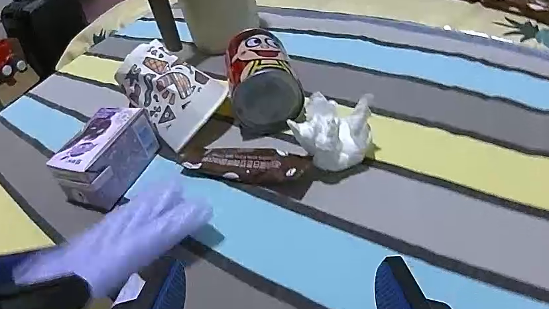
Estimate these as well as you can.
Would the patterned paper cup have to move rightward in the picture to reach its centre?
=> Yes.
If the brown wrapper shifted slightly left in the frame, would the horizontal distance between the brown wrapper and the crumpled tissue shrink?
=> No.
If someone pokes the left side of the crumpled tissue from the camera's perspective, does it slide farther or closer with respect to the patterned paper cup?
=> Farther.
